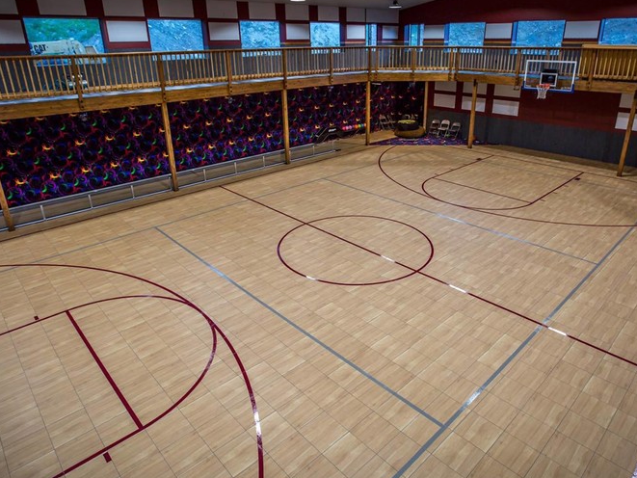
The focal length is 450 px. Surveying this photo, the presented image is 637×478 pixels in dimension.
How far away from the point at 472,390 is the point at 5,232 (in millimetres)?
9921

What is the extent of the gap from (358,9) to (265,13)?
4.89 meters

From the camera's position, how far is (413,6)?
792 inches

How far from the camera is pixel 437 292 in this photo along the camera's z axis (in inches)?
283

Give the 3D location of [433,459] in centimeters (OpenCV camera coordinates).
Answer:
(116, 218, 451)

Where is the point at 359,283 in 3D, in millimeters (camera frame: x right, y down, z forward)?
(715, 737, 7521)

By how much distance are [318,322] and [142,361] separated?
2373mm

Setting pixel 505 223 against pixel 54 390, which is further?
pixel 505 223

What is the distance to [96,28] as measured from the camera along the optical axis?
14.0m

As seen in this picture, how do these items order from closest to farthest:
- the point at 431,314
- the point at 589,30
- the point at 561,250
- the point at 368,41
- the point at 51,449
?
the point at 51,449
the point at 431,314
the point at 561,250
the point at 589,30
the point at 368,41

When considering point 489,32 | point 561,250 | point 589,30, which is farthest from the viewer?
point 489,32

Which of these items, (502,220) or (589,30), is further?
(589,30)

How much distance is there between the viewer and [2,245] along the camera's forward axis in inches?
379

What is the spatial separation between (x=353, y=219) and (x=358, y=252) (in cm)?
163

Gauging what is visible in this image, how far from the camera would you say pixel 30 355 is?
20.8ft

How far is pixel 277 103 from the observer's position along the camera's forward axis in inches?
573

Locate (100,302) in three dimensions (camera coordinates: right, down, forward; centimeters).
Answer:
(-341, 98, 741)

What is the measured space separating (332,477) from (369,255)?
14.9 feet

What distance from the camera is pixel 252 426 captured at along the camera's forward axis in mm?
5019

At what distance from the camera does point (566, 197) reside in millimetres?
11029

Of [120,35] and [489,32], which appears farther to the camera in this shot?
[489,32]

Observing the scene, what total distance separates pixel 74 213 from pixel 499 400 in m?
9.93

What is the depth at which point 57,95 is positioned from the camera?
10.1 m
